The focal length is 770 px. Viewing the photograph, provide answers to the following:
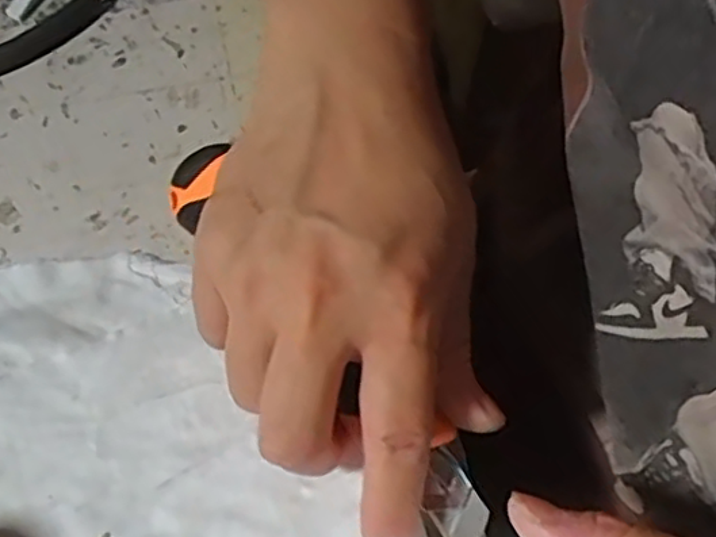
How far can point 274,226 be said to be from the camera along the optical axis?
0.691 feet

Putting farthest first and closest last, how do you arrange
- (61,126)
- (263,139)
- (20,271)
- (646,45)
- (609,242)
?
(61,126) → (20,271) → (609,242) → (263,139) → (646,45)

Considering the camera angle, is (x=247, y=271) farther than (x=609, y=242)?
No

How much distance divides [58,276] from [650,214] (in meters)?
0.208

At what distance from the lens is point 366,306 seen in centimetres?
20.7

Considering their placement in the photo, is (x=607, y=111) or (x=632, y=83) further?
(x=607, y=111)

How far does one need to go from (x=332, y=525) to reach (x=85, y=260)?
0.136 meters

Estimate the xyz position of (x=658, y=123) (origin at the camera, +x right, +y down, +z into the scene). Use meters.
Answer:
(0.078, -0.038, 0.210)

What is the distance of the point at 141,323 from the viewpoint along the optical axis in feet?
0.912

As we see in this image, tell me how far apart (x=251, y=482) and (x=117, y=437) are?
49 millimetres

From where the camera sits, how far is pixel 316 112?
0.224 metres

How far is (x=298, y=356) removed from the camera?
0.207m

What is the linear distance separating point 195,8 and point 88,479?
21.6 cm

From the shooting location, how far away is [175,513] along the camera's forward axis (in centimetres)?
24.6

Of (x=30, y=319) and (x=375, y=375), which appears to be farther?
(x=30, y=319)

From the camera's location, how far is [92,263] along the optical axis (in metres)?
0.289

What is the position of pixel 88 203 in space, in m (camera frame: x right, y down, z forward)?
(-0.108, -0.026, 0.300)

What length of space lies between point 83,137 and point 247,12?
0.095 metres

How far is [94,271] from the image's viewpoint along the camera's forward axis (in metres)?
0.287

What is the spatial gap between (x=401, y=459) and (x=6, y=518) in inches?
5.30

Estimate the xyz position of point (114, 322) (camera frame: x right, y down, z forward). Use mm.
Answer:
(-90, 20, 278)

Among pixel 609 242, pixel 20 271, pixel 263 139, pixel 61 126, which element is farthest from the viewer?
pixel 61 126

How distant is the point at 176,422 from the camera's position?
261 millimetres
